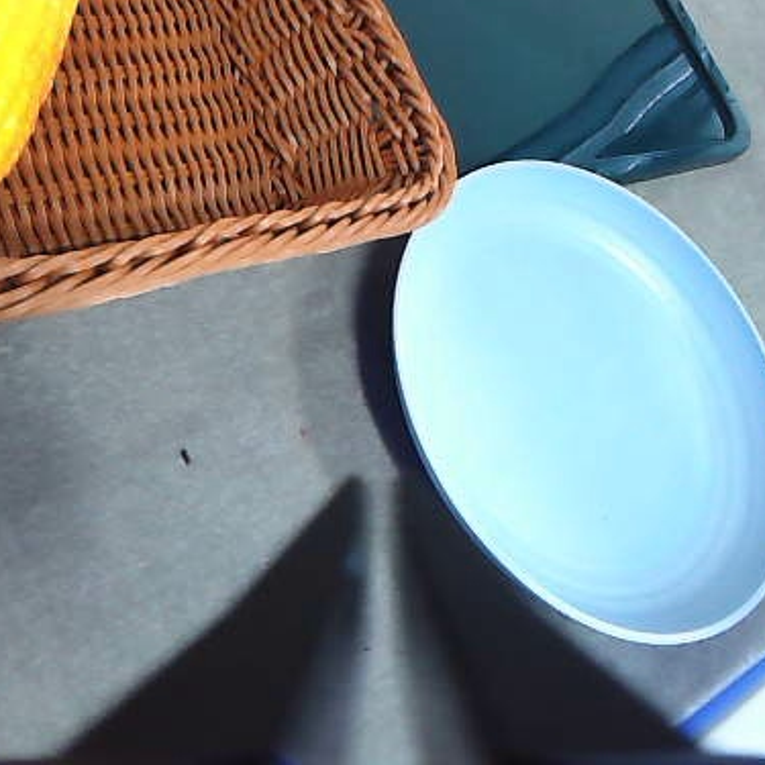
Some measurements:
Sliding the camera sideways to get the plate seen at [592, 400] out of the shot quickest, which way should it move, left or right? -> Left.
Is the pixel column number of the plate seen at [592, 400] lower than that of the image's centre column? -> No.
